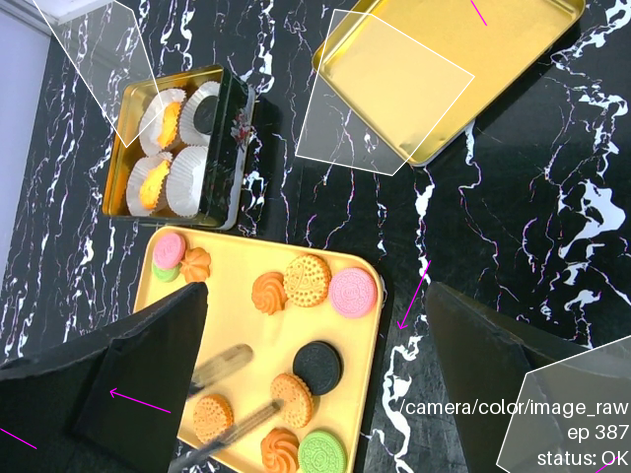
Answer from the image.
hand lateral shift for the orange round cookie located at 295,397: left 2 cm
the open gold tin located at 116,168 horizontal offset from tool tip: left 25 cm
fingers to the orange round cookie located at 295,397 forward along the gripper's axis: 3 cm
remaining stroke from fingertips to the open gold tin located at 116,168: 29 cm
